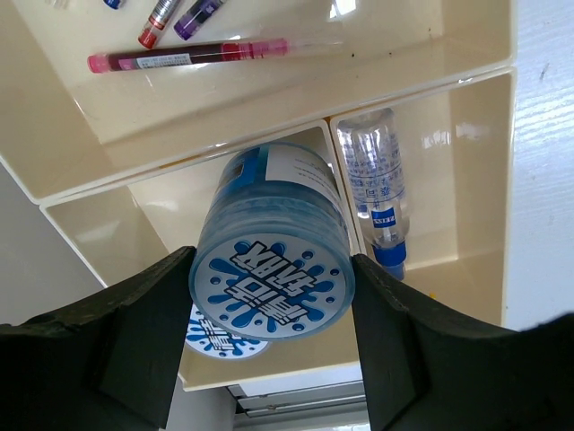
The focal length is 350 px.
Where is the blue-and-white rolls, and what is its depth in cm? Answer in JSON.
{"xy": [271, 260], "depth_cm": 12.2}
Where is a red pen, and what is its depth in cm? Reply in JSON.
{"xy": [189, 56], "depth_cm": 19.3}
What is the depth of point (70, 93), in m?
0.211
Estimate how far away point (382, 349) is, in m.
0.096
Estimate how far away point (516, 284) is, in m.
0.291
